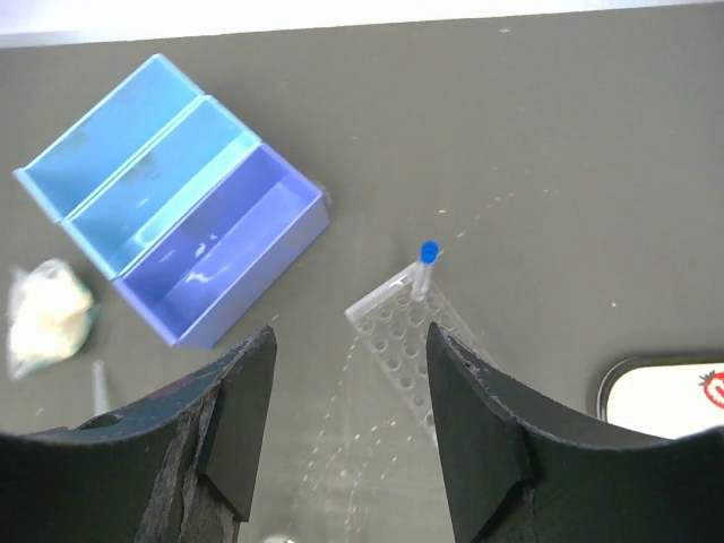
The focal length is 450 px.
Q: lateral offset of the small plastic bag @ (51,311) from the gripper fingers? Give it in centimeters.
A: Left 27.8 centimeters
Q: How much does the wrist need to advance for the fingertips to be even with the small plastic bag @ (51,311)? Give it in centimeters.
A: Roughly 15.1 centimeters
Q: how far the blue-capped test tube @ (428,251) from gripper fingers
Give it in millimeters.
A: Roughly 184 millimeters
